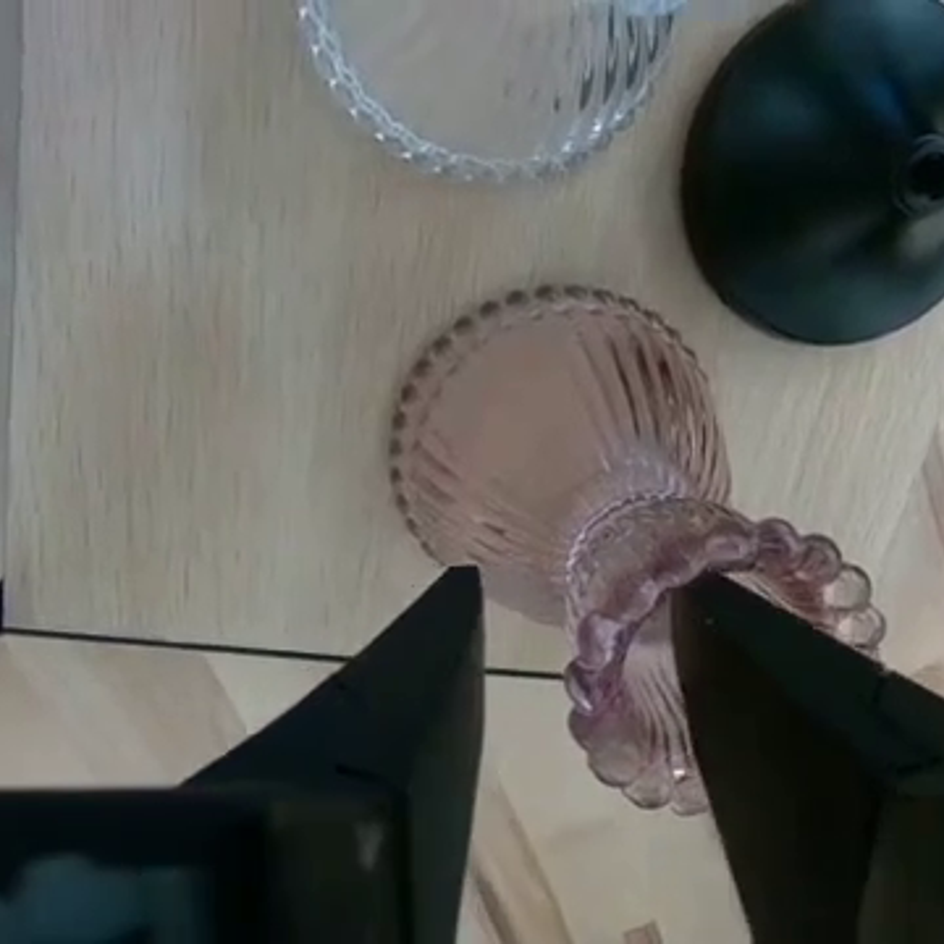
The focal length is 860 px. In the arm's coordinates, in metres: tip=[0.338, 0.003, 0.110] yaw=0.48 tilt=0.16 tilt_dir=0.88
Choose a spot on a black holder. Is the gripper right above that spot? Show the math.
Black holder: pixel (853, 171)
Spot straight below the gripper: (594, 615)
Offset right in the image ≈ 0.063 m
Offset up in the image ≈ 0.056 m
Image right, in the arm's axes = (cos(yaw), sin(yaw)) = (cos(0.48), sin(0.48)) = (0.887, 0.462)
Image up, in the arm's axes = (-sin(yaw), cos(yaw)) = (-0.462, 0.887)
Move = offset right * image right + offset up * image up = 0.063 * (0.887, 0.462) + 0.056 * (-0.462, 0.887) = (0.030, 0.079) m
Target = tip + move = (0.338, 0.003) + (0.030, 0.079) = (0.368, 0.082) m
Length of the move = sqrt(0.030^2 + 0.079^2) = 0.085 m
Lined up (within 0.02 m)? 0.085 >= 0.02, so no
